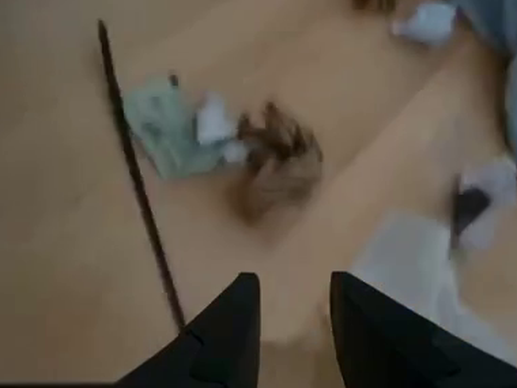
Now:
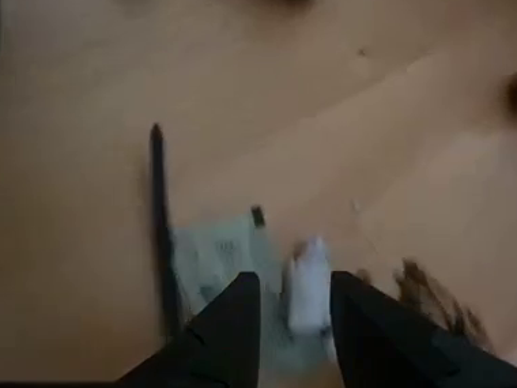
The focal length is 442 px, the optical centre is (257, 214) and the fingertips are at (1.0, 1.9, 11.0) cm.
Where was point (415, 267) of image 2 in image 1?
[273, 105]
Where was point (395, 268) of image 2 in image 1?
[261, 107]
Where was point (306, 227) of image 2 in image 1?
[207, 87]
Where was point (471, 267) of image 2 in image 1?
[318, 112]
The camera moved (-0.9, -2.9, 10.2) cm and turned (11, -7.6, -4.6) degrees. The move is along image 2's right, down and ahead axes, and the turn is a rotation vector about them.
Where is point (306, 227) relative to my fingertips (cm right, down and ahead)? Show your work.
In image 1: (207, 87)
Lens distortion: small
With the camera's turn undone = (207, 87) rotated by (-11, 7.6, 4.6) degrees = (273, 174)
Shift in y = 174 - 227 = -53 px
Pixels from centre = 174 - 214 = -40 px
Depth = (focal length × move down - pixels from centre × move ahead) / shift = (442 × (-2.9) - (-40) × 10.2) / (-53) = (-1281.8 - (-408)) / (-53) = -873.8 / (-53) = 16.5 cm
Right of the camera = (x - centre x) × depth / focal length = (306 - 257) × 16.5 / 442 = 1.8 cm
Down from the camera = (y - centre y) × depth / focal length = (227 - 214) × 16.5 / 442 = 0.5 cm
Offset = (right, down, depth) - fingertips = (1.8, 0.5, 16.5) - (1.0, 1.9, 11.0) = (0.8, -1.4, 5.5) cm
Is that point where the fingertips would close? no
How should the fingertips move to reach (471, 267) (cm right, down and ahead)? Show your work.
In image 1: (318, 112)
Lens distortion: small
With the camera's turn undone = (318, 112) rotated by (-11, 7.6, 4.6) degrees = (382, 205)
Shift in x = 382 - 471 = -89 px
Pixels from centre = 382 - 257 = 125 px
Depth = (focal length × move right - pixels from centre × move ahead) / shift = (442 × (-0.9) - 125 × 10.2) / (-89) = (-397.8 - 1275) / (-89) = -1672.8 / (-89) = 18.8 cm
Right of the camera = (x - centre x) × depth / focal length = (471 - 257) × 18.8 / 442 = 9.1 cm
Down from the camera = (y - centre y) × depth / focal length = (267 - 214) × 18.8 / 442 = 2.3 cm
Offset = (right, down, depth) - fingertips = (9.1, 2.3, 18.8) - (1.0, 1.9, 11.0) = (8.1, 0.4, 7.8) cm
Is that point where the fingertips would close? no
